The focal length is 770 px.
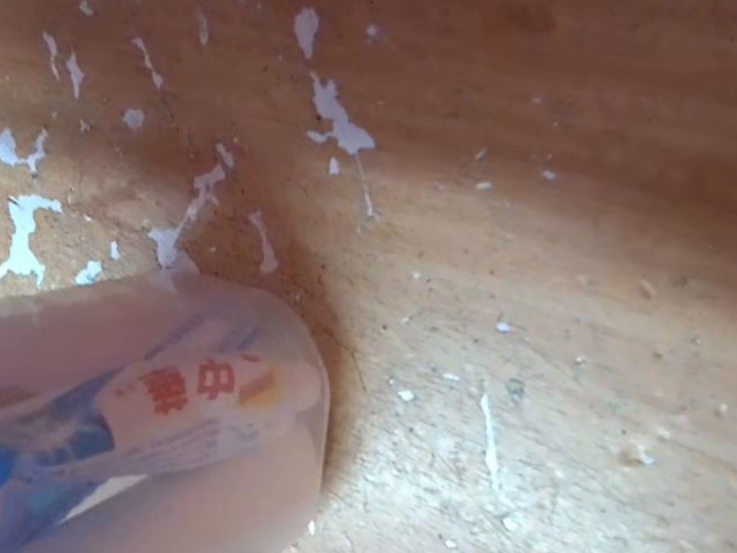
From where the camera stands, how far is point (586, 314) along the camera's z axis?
169mm

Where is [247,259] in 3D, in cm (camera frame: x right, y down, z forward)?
(-3.2, -0.4, 19.0)

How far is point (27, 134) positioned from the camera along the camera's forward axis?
0.20 meters

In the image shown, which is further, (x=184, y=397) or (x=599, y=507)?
(x=599, y=507)

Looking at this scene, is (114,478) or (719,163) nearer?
(114,478)

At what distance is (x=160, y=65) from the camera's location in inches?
7.42

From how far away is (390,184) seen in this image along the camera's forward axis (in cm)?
17.6

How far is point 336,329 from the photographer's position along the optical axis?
18.6 cm

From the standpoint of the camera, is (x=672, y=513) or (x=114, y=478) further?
(x=672, y=513)

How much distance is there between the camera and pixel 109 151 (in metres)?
0.20

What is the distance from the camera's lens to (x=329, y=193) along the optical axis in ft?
0.59

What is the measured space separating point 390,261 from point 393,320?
0.01m

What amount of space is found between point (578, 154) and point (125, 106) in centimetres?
10.9

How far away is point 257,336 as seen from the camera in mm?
175

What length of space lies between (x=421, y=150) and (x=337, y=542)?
0.09m

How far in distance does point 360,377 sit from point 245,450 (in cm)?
3.8

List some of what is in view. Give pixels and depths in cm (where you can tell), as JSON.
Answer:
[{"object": "toothpaste tube", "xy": [197, 402], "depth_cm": 15.0}, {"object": "clear cup", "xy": [77, 505]}]

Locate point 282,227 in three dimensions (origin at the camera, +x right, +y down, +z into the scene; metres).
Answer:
(-0.022, -0.011, 0.186)
